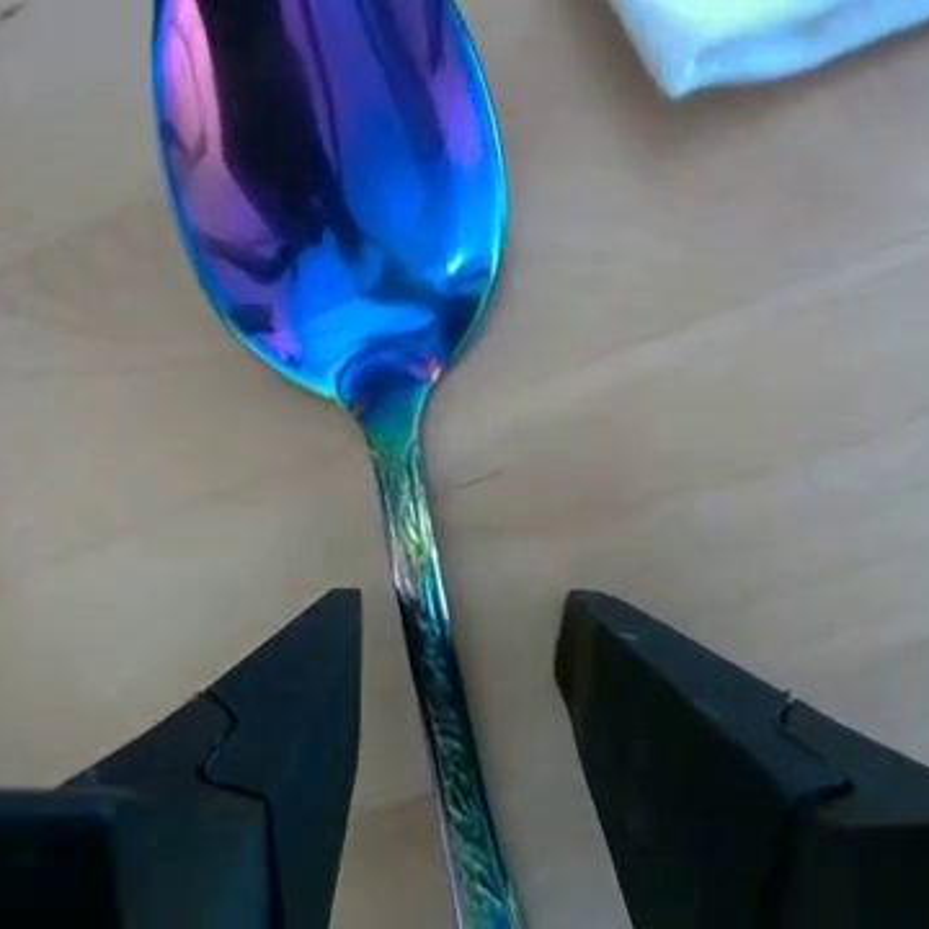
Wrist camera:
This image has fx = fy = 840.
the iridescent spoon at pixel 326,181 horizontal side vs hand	Left
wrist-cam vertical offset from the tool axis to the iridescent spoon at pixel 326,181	Up by 2.1 inches
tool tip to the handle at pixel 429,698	0.4 inches
